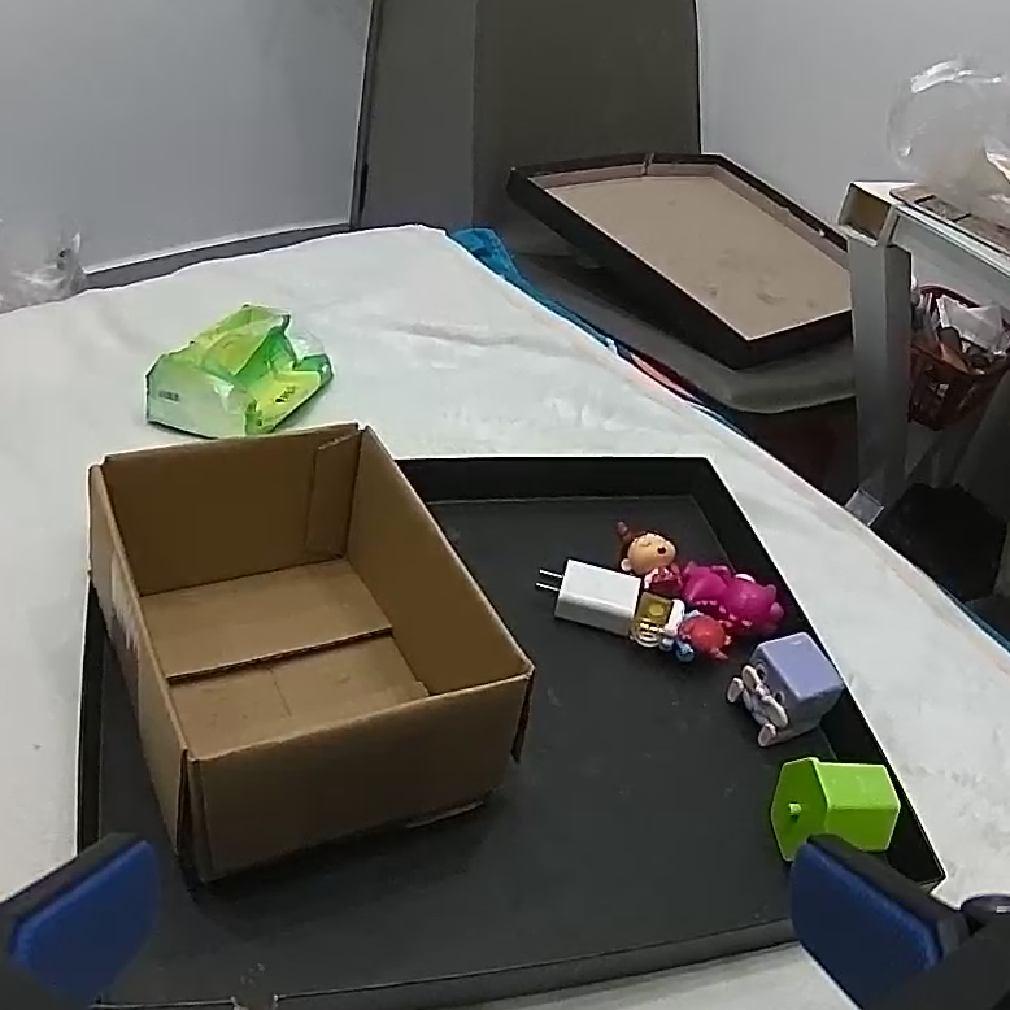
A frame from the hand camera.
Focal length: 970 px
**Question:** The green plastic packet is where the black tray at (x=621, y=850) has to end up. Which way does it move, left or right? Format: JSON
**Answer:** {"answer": "left"}

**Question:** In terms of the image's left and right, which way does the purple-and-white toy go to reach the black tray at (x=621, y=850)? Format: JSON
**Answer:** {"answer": "left"}

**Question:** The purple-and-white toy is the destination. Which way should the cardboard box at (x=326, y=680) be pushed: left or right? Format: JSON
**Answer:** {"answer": "right"}

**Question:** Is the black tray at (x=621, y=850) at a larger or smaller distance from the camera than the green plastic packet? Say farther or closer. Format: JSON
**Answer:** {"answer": "closer"}

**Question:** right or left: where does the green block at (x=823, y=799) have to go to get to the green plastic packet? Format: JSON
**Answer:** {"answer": "left"}

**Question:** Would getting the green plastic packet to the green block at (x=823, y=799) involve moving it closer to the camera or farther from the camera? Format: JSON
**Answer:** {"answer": "closer"}

